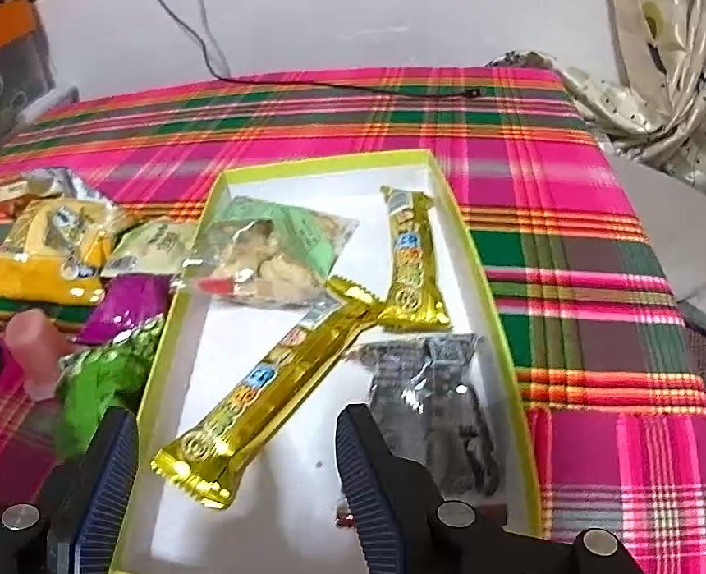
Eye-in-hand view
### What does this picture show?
A black two-fingered gripper reaches over a shallow box of wrapped items on a colourful plaid cloth, with more packets lying to the left of the box.

### At what distance from the camera does the surface at 308,78 appear? A rough figure will do. Say it as you would aloud.
Sixty centimetres.

### I'm checking: the dark packet at 442,410 further than 48 centimetres from the camera?
No.

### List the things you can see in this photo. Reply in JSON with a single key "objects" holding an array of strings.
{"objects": ["shallow box with a white inside and yellow-green rim", "two gold-wrapped bars", "clear and green packet", "dark packet", "yellow packet", "green shiny packet", "purple packet", "pink object", "plaid cloth", "black cable", "patterned fabric", "black gripper fingers"]}

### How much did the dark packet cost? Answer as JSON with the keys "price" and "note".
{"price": null, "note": "The photo doesn't show what the dark packet cost, so I can't tell."}

### Along the viewing direction, how far away is the surface at 403,517? A rough figure will do. Say it as you would aloud.
Eight centimetres.

